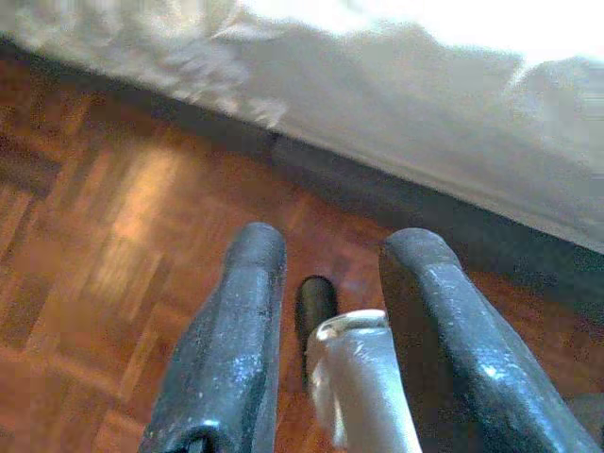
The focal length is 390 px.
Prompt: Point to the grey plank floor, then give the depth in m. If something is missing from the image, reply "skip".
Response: skip

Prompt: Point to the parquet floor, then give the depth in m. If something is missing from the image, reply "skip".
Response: (105,245), 0.672 meters

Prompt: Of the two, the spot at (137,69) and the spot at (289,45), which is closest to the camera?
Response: The spot at (289,45).

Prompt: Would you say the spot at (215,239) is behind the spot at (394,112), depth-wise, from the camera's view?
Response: Yep.

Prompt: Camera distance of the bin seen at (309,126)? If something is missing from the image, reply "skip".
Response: skip

